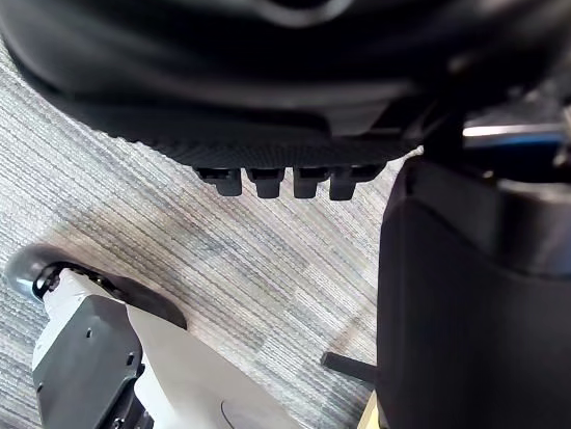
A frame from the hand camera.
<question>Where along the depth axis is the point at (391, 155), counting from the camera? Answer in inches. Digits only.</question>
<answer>2.6</answer>
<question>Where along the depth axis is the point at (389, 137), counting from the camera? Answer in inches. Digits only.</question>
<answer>2.4</answer>
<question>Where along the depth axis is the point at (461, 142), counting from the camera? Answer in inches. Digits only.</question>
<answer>2.2</answer>
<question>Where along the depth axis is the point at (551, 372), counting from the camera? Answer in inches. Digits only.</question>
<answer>1.6</answer>
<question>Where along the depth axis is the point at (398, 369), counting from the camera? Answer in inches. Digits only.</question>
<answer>2.3</answer>
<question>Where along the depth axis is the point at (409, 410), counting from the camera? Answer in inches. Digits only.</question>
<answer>2.2</answer>
